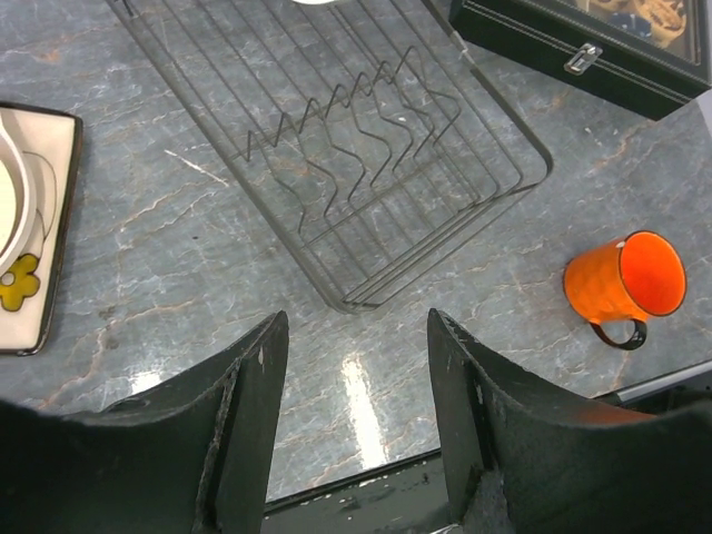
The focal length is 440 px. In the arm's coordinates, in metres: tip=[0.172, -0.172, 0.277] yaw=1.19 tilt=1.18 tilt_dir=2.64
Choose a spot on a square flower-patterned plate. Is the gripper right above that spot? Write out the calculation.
Square flower-patterned plate: at (46, 134)
Where the gripper would land: (277, 367)
Error right in the image ≈ -0.209 m
Error up in the image ≈ 0.192 m
Image right, in the arm's axes = (cos(yaw), sin(yaw)) = (cos(1.19), sin(1.19)) = (0.372, 0.928)
Image up, in the arm's axes = (-sin(yaw), cos(yaw)) = (-0.928, 0.372)
Move = error right * image right + error up * image up = -0.209 * (0.372, 0.928) + 0.192 * (-0.928, 0.372) = (-0.256, -0.123) m
New position = tip + move = (0.172, -0.172) + (-0.256, -0.123) = (-0.084, -0.295) m
Distance to move = sqrt((-0.256)^2 + (-0.123)^2) = 0.284 m
Lined up (within 0.02 m)? 0.284 >= 0.02, so no
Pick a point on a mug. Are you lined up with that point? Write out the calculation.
Mug: at (621, 294)
Where the gripper would land: (277, 367)
Error right in the image ≈ 0.323 m
Error up in the image ≈ 0.069 m
Image right, in the arm's axes = (cos(yaw), sin(yaw)) = (cos(1.19), sin(1.19)) = (0.372, 0.928)
Image up, in the arm's axes = (-sin(yaw), cos(yaw)) = (-0.928, 0.372)
Move = error right * image right + error up * image up = 0.323 * (0.372, 0.928) + 0.069 * (-0.928, 0.372) = (0.056, 0.325) m
New position = tip + move = (0.172, -0.172) + (0.056, 0.325) = (0.228, 0.153) m
Distance to move = sqrt(0.056^2 + 0.325^2) = 0.330 m
Lined up (within 0.02 m)? 0.330 >= 0.02, so no
